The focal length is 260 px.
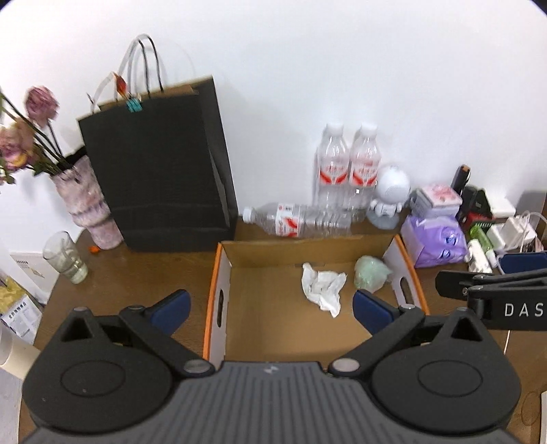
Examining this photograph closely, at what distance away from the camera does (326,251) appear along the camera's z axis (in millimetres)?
459

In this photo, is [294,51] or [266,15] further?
[294,51]

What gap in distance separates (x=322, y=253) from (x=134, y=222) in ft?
1.252

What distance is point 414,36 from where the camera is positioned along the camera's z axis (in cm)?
30.9

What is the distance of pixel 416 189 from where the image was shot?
1.833 feet

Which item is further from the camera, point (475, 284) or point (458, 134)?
point (458, 134)

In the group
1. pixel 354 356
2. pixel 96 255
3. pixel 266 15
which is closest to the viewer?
pixel 354 356

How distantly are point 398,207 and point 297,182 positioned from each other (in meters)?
0.242

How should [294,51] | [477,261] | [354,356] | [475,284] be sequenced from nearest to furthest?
[354,356] → [475,284] → [294,51] → [477,261]

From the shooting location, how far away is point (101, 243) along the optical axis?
52.3 cm

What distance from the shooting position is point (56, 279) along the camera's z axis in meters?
0.488

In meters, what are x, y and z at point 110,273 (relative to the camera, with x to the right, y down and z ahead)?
(-0.365, 0.100, 0.489)

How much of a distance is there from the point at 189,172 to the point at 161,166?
5.0cm

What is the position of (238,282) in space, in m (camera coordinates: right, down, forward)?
(-0.062, 0.100, 0.463)

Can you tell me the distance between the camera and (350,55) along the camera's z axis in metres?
0.356

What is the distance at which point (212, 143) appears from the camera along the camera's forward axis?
0.390 meters

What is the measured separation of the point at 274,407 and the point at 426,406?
0.113ft

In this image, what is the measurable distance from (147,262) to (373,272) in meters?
0.457

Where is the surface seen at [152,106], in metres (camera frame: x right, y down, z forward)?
(-0.180, -0.185, 0.321)

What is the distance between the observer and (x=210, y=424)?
0.129 feet

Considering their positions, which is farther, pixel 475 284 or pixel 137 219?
pixel 137 219

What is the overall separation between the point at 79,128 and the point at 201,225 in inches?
12.00

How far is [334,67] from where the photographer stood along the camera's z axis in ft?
1.230
